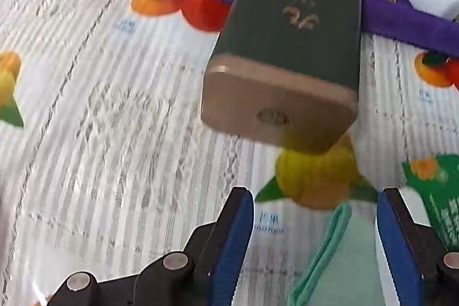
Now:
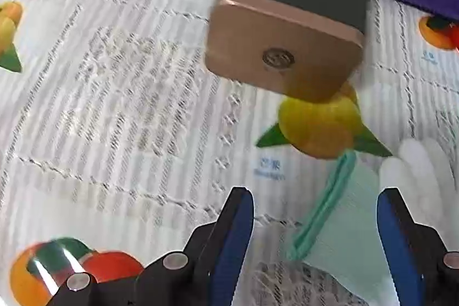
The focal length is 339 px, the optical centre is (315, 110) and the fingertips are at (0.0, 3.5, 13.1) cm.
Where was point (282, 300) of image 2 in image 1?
out of view
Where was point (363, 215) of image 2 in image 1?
[359, 260]
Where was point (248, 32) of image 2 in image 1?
[241, 97]
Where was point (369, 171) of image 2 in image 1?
[365, 221]
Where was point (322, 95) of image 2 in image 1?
[318, 147]
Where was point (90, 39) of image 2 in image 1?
[89, 94]
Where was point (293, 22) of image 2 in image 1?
[285, 88]
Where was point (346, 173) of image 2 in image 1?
[342, 224]
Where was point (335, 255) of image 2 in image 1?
[334, 301]
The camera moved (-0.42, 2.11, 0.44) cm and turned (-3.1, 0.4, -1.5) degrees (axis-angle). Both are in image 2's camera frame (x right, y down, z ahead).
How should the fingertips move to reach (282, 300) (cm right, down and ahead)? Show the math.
Match in image 1: out of view, so can't triangulate
Depth ≈ 15.1 cm
Right of the camera ≈ -1.6 cm
Down from the camera ≈ 9.6 cm
From the fingertips = (right, down, depth) - fingertips = (-1.6, 9.6, 15.1) - (0.0, 3.5, 13.1) = (-1.6, 6.1, 2.0) cm
Between the fingers? no
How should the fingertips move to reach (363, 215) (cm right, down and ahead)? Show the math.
Match in image 1: (359, 260)
Lens distortion: too large to triangulate
Depth ≈ 17.8 cm
Right of the camera ≈ 2.6 cm
Down from the camera ≈ 5.7 cm
From the fingertips = (right, down, depth) - fingertips = (2.6, 5.7, 17.8) - (0.0, 3.5, 13.1) = (2.6, 2.2, 4.7) cm
Between the fingers? no
